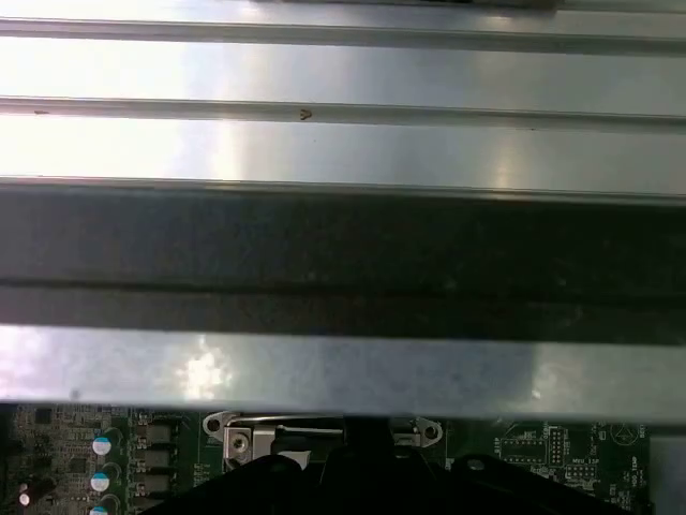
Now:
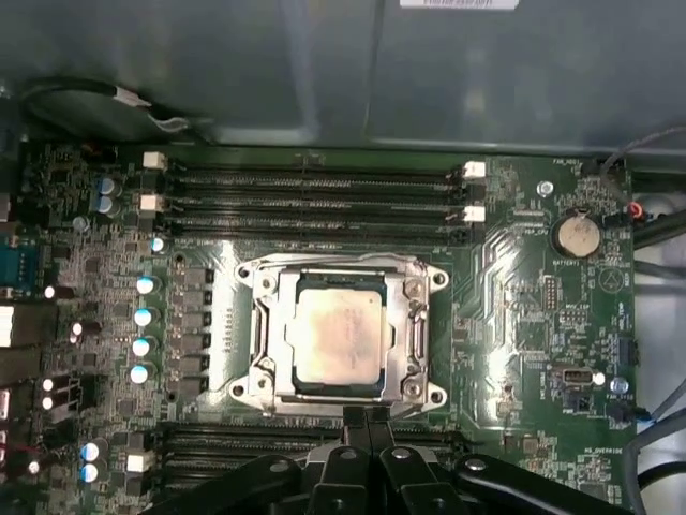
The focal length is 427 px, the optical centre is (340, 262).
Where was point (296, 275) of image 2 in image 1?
[271, 432]
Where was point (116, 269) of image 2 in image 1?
[70, 419]
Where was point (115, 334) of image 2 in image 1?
[71, 492]
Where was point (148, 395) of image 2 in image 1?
out of view
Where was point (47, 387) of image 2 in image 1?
out of view
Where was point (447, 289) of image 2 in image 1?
[440, 445]
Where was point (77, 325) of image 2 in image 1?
[24, 495]
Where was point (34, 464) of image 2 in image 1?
out of view
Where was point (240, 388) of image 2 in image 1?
out of view
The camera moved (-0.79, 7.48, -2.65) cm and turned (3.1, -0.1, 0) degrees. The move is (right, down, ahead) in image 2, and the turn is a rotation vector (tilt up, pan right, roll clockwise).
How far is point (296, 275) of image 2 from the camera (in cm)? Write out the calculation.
Same point in image 1: (271, 432)
Lens distortion: small
With the camera's turn undone = (271, 432) rotated by (-3.1, 0.1, 0) degrees = (270, 459)
Disparity in y = 459 − 275 = 184 px
Pixels from centre = 459 − 262 = 197 px
Depth = (focal length × move down − pixels from centre × move ahead) / disparity = (427 × 7.48 − 197 × (-2.65)) / 184 = (3193.96 − (-522.05)) / 184 = 3716.01 / 184 = 20.2 cm
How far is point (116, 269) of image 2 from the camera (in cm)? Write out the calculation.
Same point in image 1: (70, 419)
Lens distortion: small
With the camera's turn undone = (70, 419) rotated by (-3.1, 0.1, 0) degrees = (65, 446)
Disparity in y = 446 − 269 = 177 px
Pixels from centre = 446 − 262 = 184 px
Depth = (focal length × move down − pixels from centre × move ahead) / disparity = (427 × 7.48 − 184 × (-2.65)) / 177 = (3193.96 − (-487.6)) / 177 = 3681.56 / 177 = 20.8 cm
